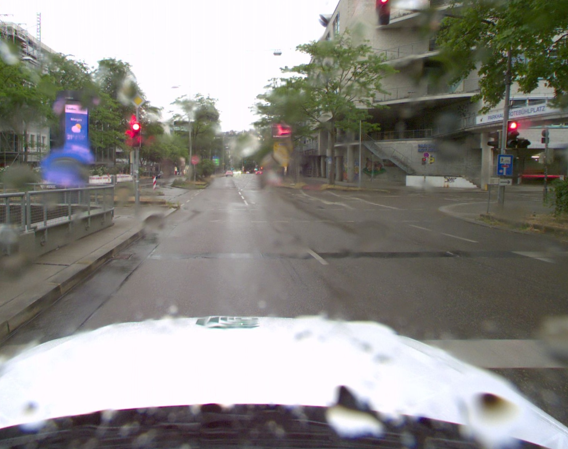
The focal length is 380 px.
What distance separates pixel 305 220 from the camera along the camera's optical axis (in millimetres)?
12871

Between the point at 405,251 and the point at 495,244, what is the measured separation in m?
2.41

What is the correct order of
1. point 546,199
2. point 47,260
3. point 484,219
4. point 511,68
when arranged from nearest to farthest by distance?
point 47,260 → point 546,199 → point 484,219 → point 511,68

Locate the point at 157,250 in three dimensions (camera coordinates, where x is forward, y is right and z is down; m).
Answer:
(7.46, -2.56, 0.53)

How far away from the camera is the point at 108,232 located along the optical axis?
867cm

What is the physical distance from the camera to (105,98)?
57288 mm

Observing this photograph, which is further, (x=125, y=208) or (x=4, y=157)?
(x=4, y=157)

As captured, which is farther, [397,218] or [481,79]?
[481,79]

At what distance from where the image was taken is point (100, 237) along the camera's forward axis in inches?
317

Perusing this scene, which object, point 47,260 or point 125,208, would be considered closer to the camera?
point 47,260

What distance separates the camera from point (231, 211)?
1569 centimetres

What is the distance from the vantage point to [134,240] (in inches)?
339

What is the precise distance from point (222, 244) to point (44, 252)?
3553mm

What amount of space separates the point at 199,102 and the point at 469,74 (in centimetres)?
3612

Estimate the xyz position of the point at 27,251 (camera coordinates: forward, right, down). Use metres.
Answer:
(5.55, -4.06, 0.46)

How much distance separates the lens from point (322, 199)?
2351 cm

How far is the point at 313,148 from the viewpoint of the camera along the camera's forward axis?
224 feet

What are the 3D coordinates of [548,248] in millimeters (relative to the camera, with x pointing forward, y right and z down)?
(8657, 5122, 394)

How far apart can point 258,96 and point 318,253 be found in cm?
3967

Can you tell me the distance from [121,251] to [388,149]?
40032mm

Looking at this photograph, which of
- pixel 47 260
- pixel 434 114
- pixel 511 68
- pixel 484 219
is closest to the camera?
pixel 47 260

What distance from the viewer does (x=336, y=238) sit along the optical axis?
31.1 ft

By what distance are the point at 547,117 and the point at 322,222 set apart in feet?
67.0
